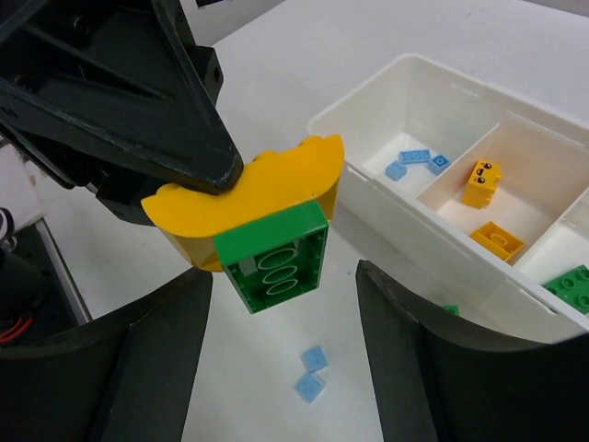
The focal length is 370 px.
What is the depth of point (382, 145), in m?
0.408
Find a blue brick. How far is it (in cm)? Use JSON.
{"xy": [314, 358], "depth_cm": 29.6}
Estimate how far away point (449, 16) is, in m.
0.530
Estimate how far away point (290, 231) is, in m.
0.101
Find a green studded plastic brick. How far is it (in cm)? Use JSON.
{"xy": [291, 238], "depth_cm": 10.0}
